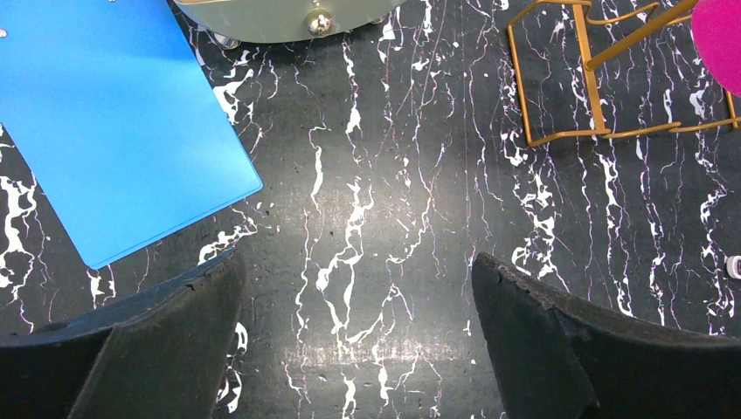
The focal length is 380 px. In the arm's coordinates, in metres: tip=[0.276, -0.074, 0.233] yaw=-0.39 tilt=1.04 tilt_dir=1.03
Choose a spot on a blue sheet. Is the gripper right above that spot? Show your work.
Blue sheet: at (119, 128)
Where the gripper would land: (303, 262)
Gap right in the image ≈ -0.164 m
Gap up in the image ≈ 0.115 m
Image right, in the arm's axes = (cos(yaw), sin(yaw)) = (cos(-0.39), sin(-0.39)) = (0.925, -0.380)
Image up, in the arm's axes = (-sin(yaw), cos(yaw)) = (0.380, 0.925)
Move = gap right × image right + gap up × image up = -0.164 × (0.925, -0.380) + 0.115 × (0.380, 0.925) = (-0.108, 0.169) m
Goal = tip + move = (0.276, -0.074) + (-0.108, 0.169) = (0.168, 0.095) m
Length of the move = √((-0.108)² + 0.169²) = 0.201 m
Lined up (within 0.02 m)? 0.201 ≥ 0.02, so no
